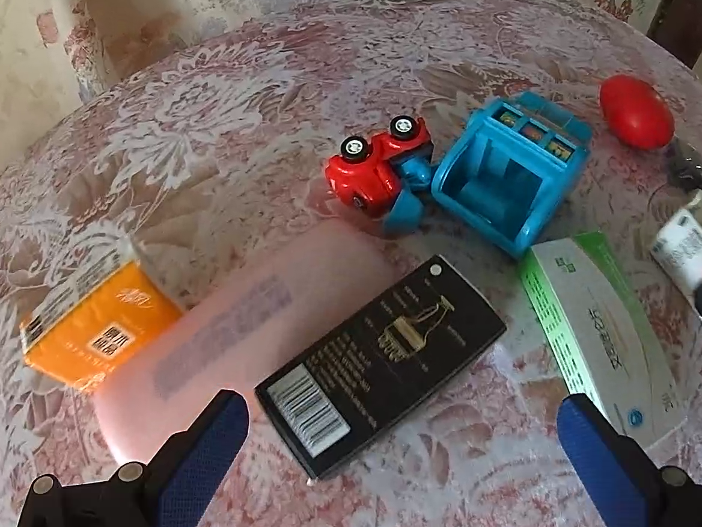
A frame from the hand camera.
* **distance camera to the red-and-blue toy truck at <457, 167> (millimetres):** 163
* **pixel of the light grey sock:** Not in this picture.
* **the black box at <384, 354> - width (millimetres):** 37
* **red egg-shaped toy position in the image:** <637, 110>
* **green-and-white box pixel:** <607, 335>
